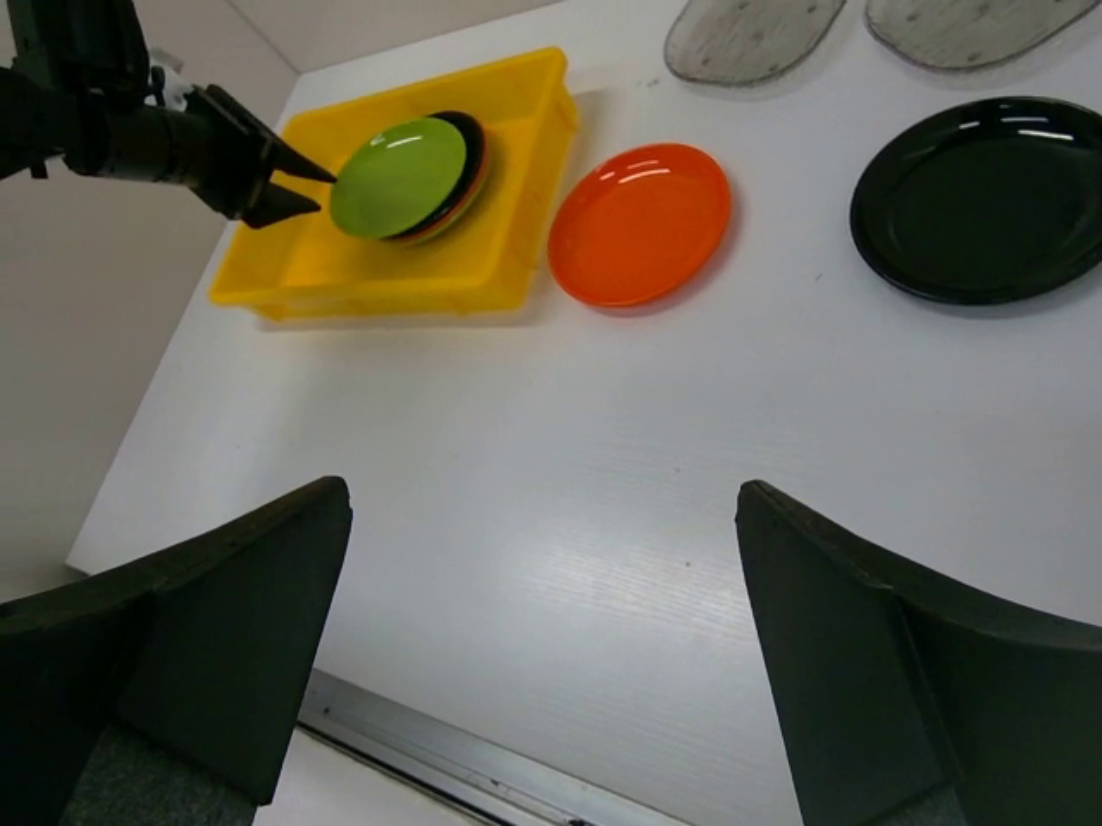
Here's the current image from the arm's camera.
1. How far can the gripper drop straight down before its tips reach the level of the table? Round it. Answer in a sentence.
The fingertips are 11 in off the table.
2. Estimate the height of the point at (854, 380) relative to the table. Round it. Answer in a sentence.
Measured up from the table, the point at (854, 380) is at 0 in.
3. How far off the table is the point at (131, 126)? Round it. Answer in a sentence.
Measured up from the table, the point at (131, 126) is at 10 in.
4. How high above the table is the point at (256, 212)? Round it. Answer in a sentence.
Measured up from the table, the point at (256, 212) is at 5 in.
